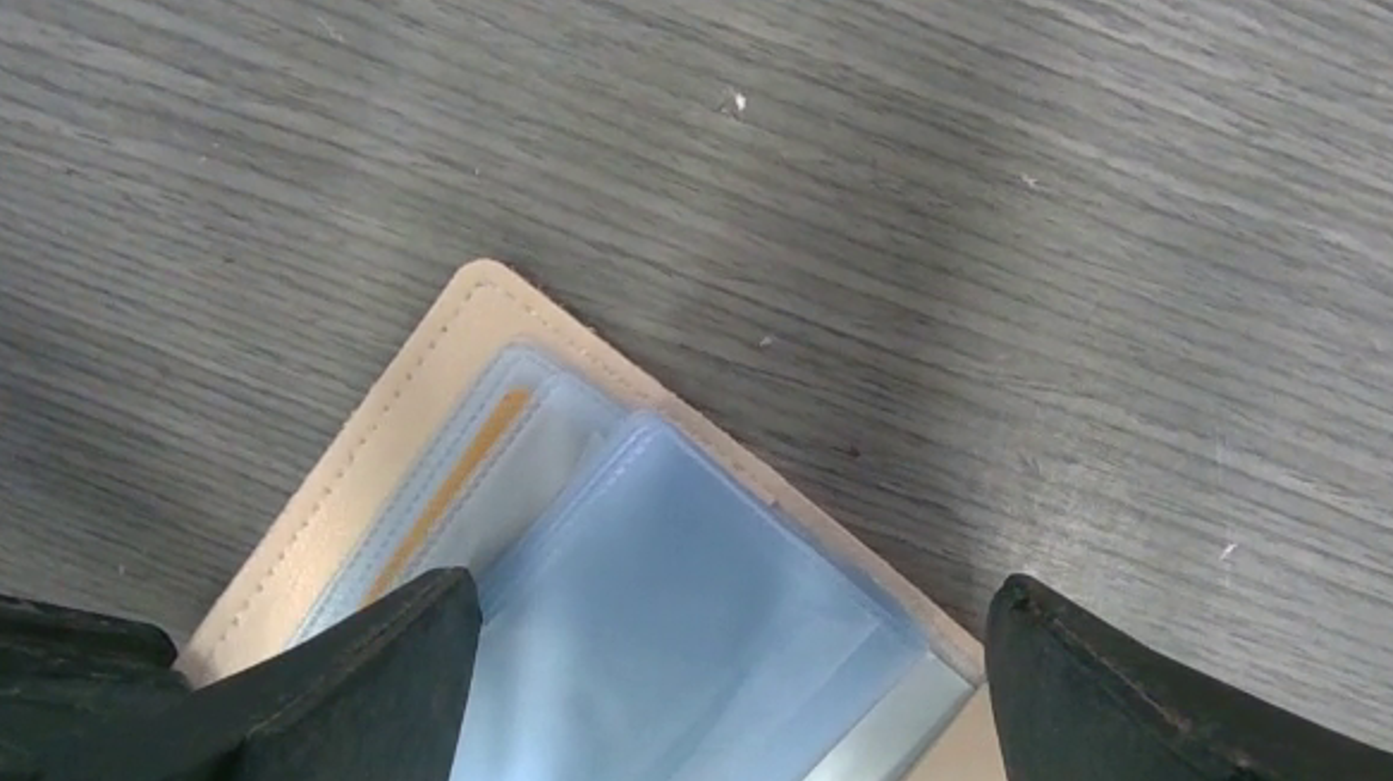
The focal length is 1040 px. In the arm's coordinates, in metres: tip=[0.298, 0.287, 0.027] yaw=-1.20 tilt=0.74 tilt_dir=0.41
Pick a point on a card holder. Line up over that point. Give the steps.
Card holder: pixel (691, 657)
Going straight down, the gripper lands at: (724, 596)
Error right in the picture: about -0.005 m
Error up in the picture: about -0.009 m
Picture right, in the arm's axes = (cos(yaw), sin(yaw)) = (cos(-1.20), sin(-1.20)) = (0.362, -0.932)
Picture up, in the arm's axes = (-sin(yaw), cos(yaw)) = (0.932, 0.362)
Move = error right * picture right + error up * picture up = -0.005 * (0.362, -0.932) + (-0.009) * (0.932, 0.362) = (-0.010, 0.001) m
Goal = tip + move = (0.298, 0.287) + (-0.010, 0.001) = (0.288, 0.288) m
Distance to move = sqrt((-0.010)^2 + 0.001^2) = 0.010 m
Lined up before the move (within 0.02 m)? 0.010 < 0.02, so yes
